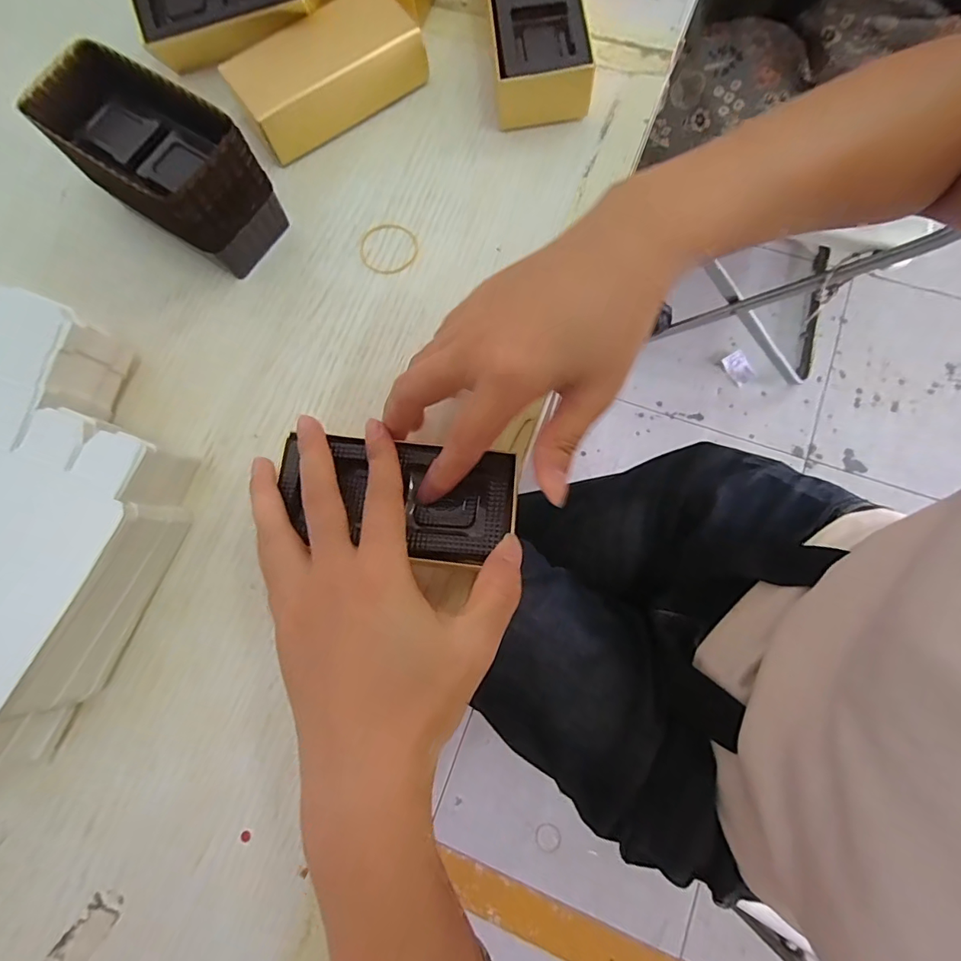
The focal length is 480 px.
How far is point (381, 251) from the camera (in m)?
0.291
